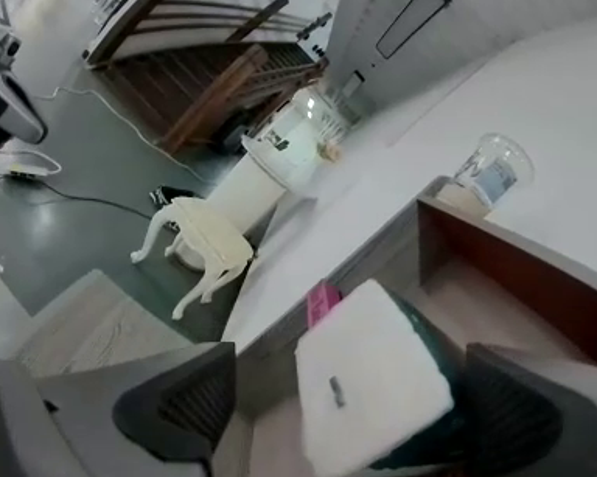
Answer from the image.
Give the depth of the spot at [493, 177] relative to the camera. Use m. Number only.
0.221
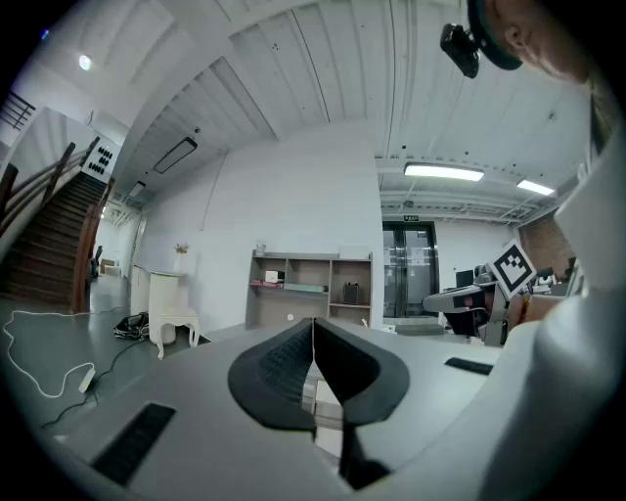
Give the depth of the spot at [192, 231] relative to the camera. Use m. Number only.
1.680
